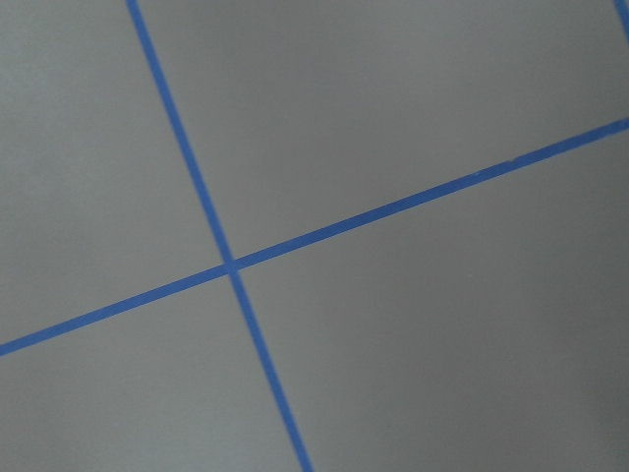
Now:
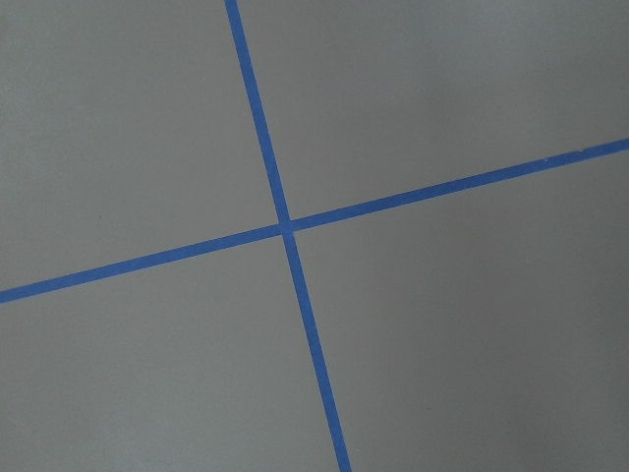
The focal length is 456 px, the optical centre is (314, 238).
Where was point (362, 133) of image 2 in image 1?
[294, 168]
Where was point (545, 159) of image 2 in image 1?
[478, 172]
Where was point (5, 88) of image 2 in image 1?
out of view
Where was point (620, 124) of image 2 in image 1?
[550, 128]
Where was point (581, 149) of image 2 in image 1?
[513, 158]
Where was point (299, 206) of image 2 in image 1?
[241, 244]
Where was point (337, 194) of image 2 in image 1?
[277, 229]
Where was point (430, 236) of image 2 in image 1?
[372, 260]
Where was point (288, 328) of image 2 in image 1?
[244, 363]
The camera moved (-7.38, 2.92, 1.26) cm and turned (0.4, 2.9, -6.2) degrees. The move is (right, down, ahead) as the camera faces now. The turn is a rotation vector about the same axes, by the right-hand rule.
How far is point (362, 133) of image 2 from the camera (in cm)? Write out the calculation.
In image 1: (294, 168)
Lens distortion: small
With the camera's turn undone = (294, 168) rotated by (-0.4, -2.9, 6.2) degrees = (278, 168)
Shift in x = 278 - 362 = -84 px
Pixels from centre = 278 - 314 = -36 px
Depth = (focal length * move right - pixels from centre * move ahead) / shift = (456 * (-7.38) - (-36) * 1.26) / (-84) = (-3365.28 - (-45.36)) / (-84) = -3319.92 / (-84) = 39.5 cm
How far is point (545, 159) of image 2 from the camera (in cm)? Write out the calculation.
In image 1: (478, 172)
Lens distortion: small
With the camera's turn undone = (478, 172) rotated by (-0.4, -2.9, 6.2) degrees = (458, 193)
Shift in x = 458 - 545 = -87 px
Pixels from centre = 458 - 314 = 144 px
Depth = (focal length * move right - pixels from centre * move ahead) / shift = (456 * (-7.38) - 144 * 1.26) / (-87) = (-3365.28 - 181.44) / (-87) = -3546.72 / (-87) = 40.8 cm
